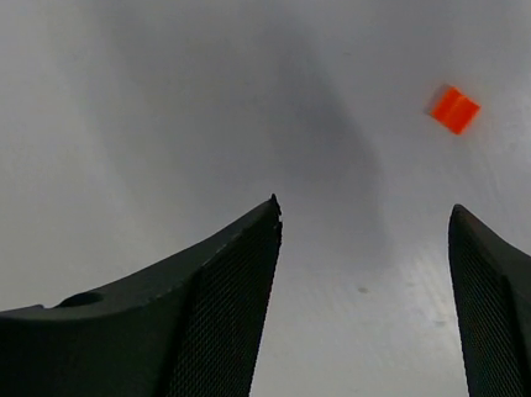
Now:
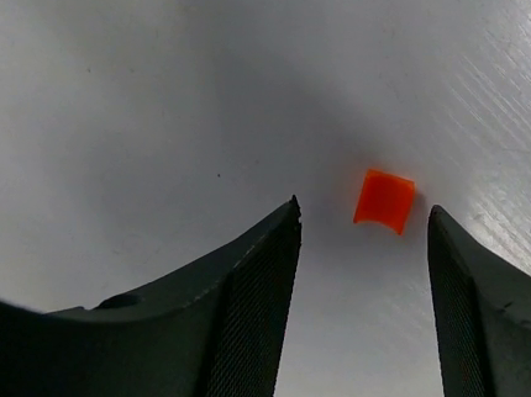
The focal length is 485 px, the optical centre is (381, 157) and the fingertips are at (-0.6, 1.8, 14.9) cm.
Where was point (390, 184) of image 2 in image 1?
[460, 96]
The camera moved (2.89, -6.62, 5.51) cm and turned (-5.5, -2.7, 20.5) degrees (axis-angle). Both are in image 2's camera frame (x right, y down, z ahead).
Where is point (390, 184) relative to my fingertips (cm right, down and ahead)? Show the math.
Match in image 1: (460, 96)
Lens distortion: small
Without the rotation = (460, 96) rotated by (5.5, 2.7, -20.5) degrees = (449, 20)
Parallax in y = 20 - 184 = -164 px
Pixels from centre = 20 - 157 = -137 px
Depth = (focal length * move down - pixels from centre * move ahead) / parallax = (485 * (-6.62) - (-137) * 5.51) / (-164) = (-3210.7 - (-754.87)) / (-164) = -2455.83 / (-164) = 15.0 cm
Right of the camera = (x - centre x) * depth / focal length = (390 - 381) * 15.0 / 485 = 0.3 cm
Down from the camera = (y - centre y) * depth / focal length = (184 - 157) * 15.0 / 485 = 0.8 cm
Offset = (right, down, depth) - fingertips = (0.3, 0.8, 15.0) - (-0.6, 1.8, 14.9) = (0.9, -1.0, 0.1) cm
Is that point where the fingertips would close? maybe
